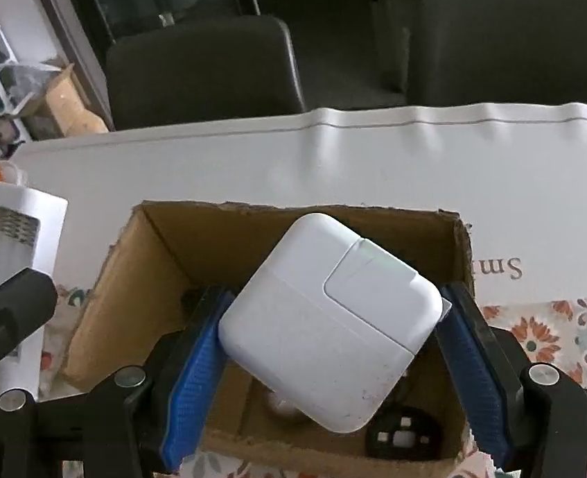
> Which one's further back, the box seen at [301, 458] or the table seen at [571, 184]?
the table
> Tell me the distance between the camera and the adapter seen at [328, 322]. Round it. Don't use digits.
ten centimetres
> closest to cam between the surface at [131, 151] and the surface at [372, 144]?
the surface at [372, 144]
